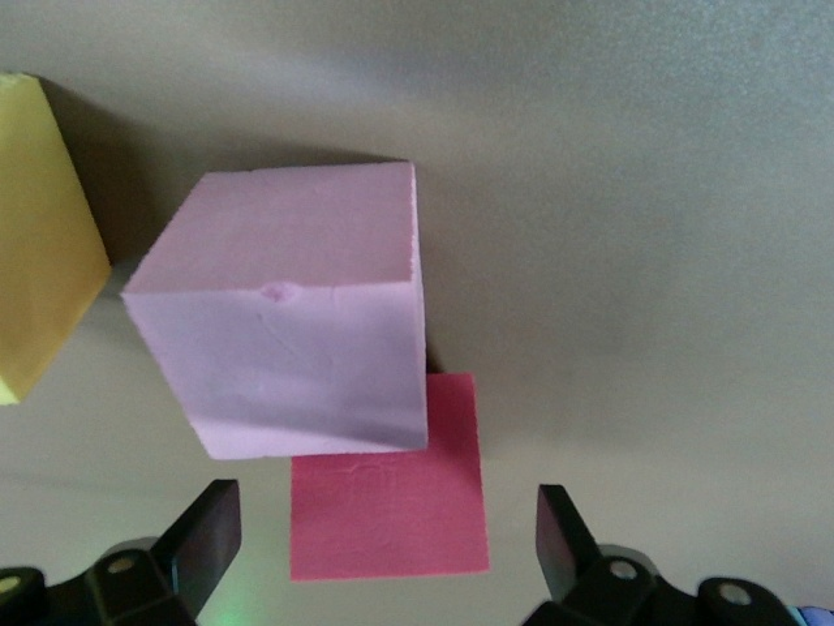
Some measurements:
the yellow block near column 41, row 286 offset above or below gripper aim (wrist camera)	7 centimetres up
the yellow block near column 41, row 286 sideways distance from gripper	9 centimetres to the left
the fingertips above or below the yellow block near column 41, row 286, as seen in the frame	Below
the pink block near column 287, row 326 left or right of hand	Left
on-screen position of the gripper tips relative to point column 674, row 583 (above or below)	Above
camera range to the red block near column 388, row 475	16 centimetres
